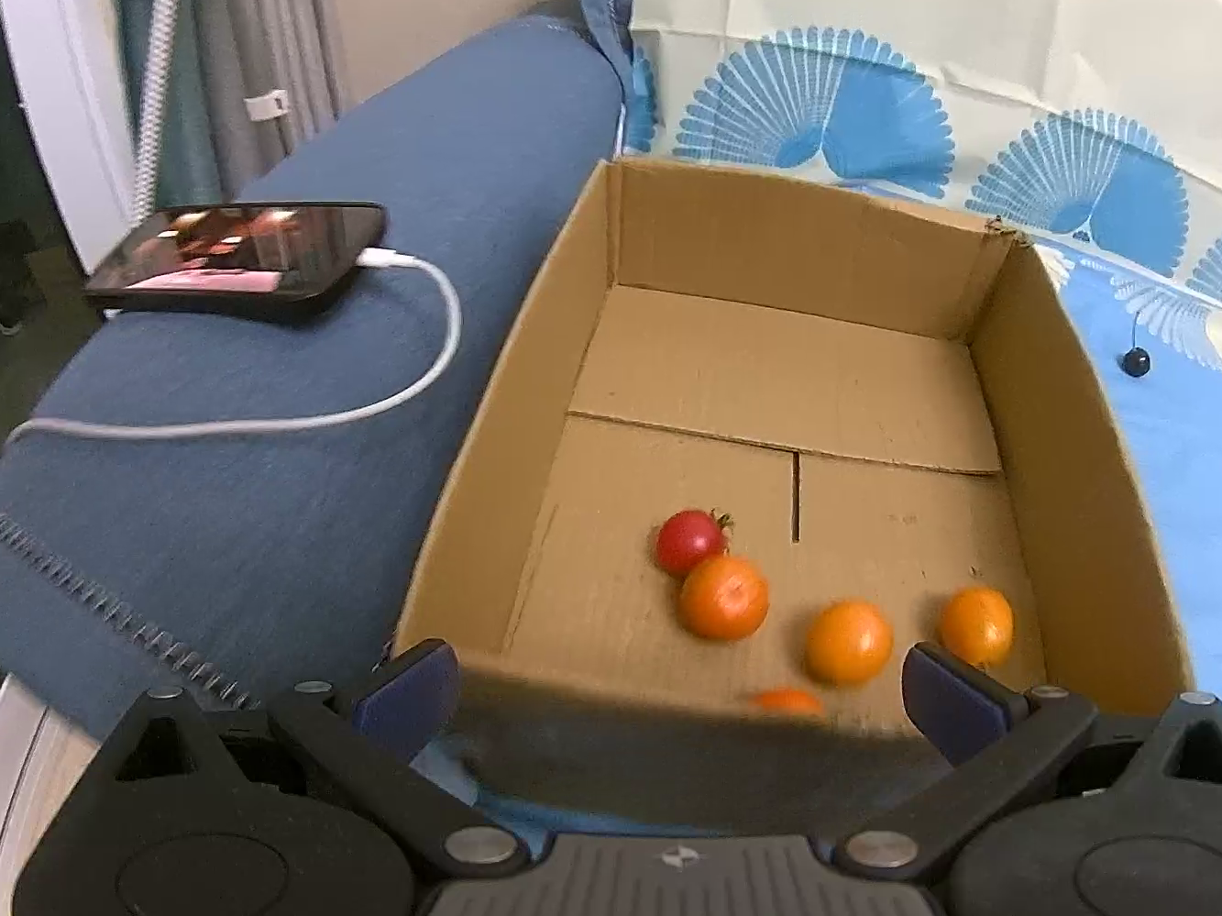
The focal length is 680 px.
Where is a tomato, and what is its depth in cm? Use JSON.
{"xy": [727, 596], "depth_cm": 28.8}
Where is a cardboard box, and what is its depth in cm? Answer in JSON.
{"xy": [859, 376], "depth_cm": 43.2}
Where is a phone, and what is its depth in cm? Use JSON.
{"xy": [243, 260], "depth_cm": 24.3}
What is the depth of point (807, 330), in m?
0.456
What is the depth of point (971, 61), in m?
0.513
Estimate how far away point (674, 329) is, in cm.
44.2
